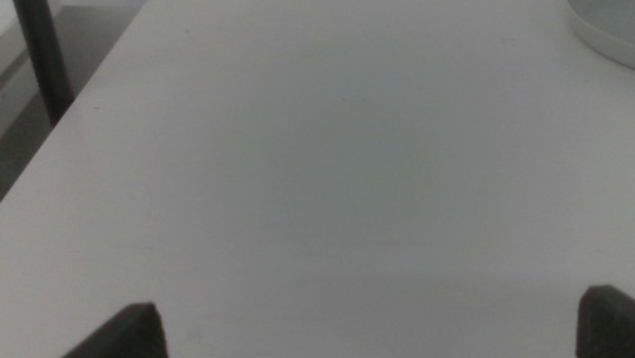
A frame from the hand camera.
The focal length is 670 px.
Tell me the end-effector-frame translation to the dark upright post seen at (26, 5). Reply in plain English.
193 mm to the left, 14 mm up and 302 mm forward.
